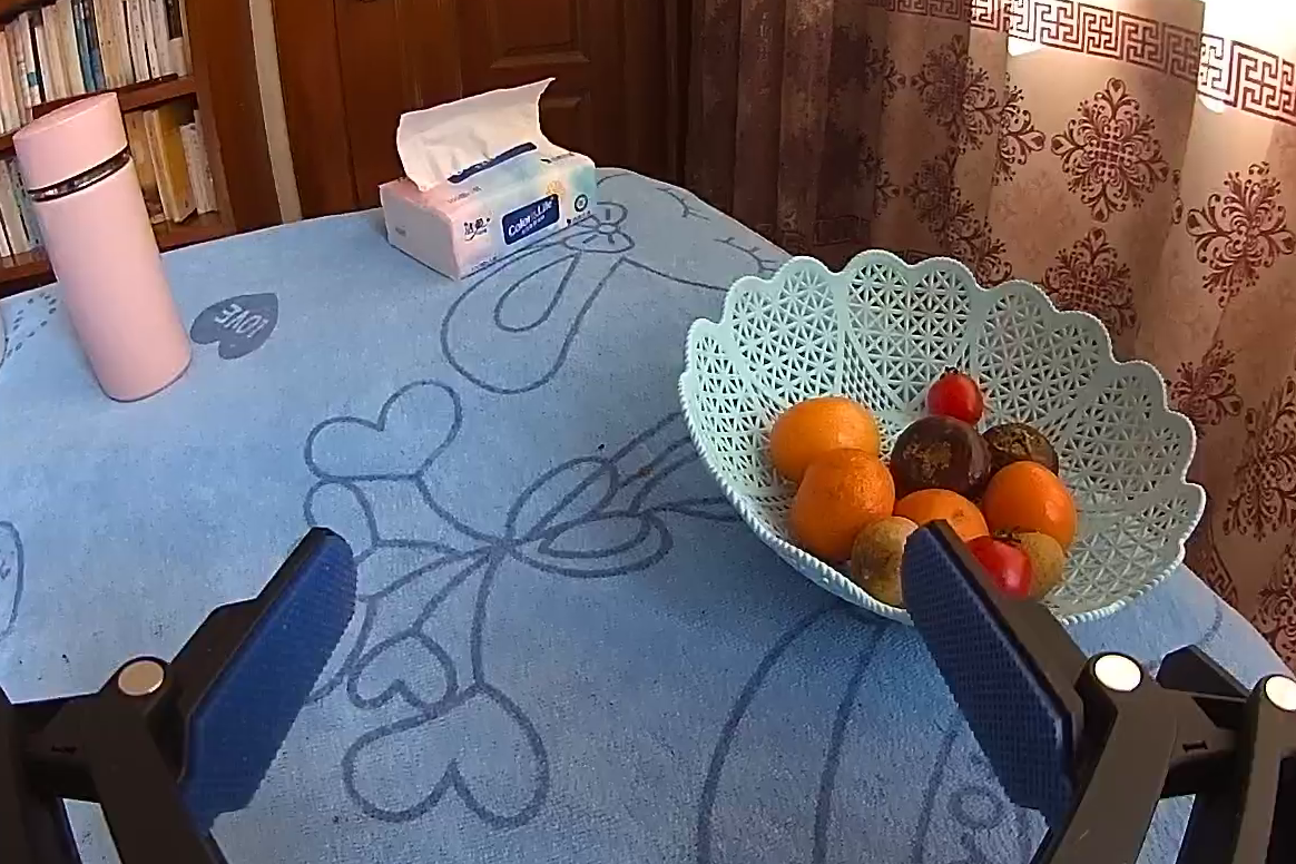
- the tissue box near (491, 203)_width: 13.0 cm
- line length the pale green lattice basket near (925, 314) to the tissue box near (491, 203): 26.5 cm
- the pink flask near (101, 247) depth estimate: 27.1 cm
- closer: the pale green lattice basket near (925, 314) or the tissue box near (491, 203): the pale green lattice basket
